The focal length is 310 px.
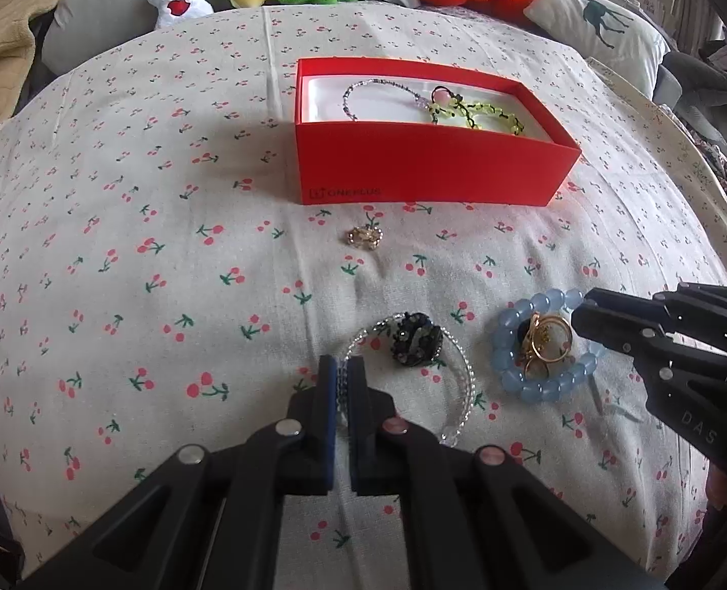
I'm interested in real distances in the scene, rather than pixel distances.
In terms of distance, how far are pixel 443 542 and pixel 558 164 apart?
0.205 m

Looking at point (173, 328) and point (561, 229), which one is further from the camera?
point (561, 229)

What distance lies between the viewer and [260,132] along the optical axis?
0.645ft

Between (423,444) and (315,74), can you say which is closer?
(423,444)

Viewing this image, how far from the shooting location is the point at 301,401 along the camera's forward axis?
0.095m

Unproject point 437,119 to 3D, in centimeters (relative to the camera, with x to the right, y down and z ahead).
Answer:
(4.8, -11.0, 17.2)

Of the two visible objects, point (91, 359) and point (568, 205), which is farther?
point (568, 205)

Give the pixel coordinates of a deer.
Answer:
[602, 20]

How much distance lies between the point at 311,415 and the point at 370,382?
0.154ft

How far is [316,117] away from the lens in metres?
0.154

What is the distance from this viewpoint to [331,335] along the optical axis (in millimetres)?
135

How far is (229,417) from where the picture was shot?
0.112m

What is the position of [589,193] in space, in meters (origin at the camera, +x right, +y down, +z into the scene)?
(0.199, -0.086, 0.210)

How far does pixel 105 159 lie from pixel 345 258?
22.6 cm

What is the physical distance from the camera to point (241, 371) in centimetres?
12.1

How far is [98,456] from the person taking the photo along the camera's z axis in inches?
3.51

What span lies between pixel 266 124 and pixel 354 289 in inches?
6.02

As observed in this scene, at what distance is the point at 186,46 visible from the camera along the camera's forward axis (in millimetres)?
245
